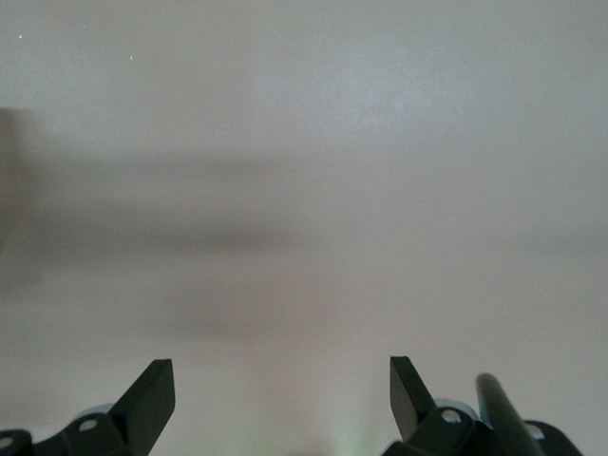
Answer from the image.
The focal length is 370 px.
Pixel <175, 107> closer than 0.3 meters to the lens?
a. No
b. Yes
a
Give an estimate of the distance between pixel <152, 341> and pixel <102, 282>.
a. 0.121 meters
b. 0.422 meters
c. 0.226 meters
a
Pixel <142, 195> and pixel <175, 107>: distance?
a. 0.220 meters
b. 0.131 meters
b
What distance is pixel <390, 126> from the camera at?
a. 0.224 meters
b. 0.493 meters
b
